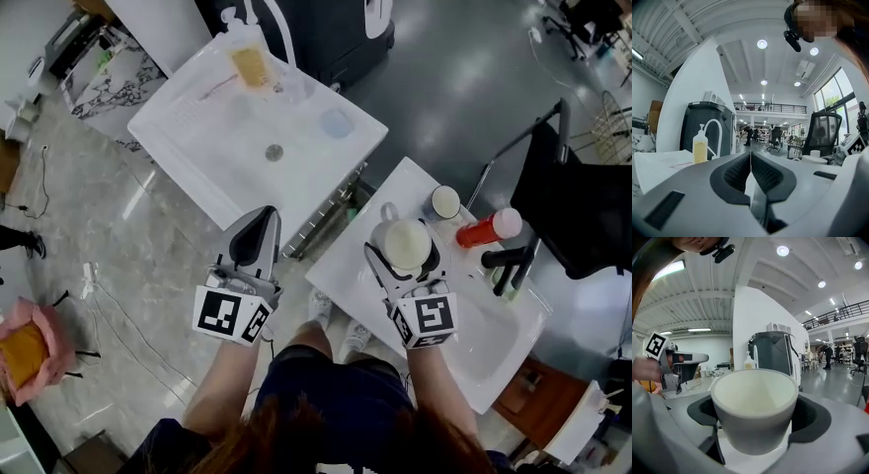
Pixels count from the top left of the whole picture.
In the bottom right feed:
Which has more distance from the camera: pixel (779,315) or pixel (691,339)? Pixel (691,339).
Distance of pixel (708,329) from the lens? Approximately 3.30 m.
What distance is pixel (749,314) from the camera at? Approximately 2.30 m.
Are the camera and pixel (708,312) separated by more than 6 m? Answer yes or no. No.
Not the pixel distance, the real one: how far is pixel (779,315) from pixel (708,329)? Approximately 3.60 m.
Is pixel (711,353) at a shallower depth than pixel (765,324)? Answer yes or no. No.
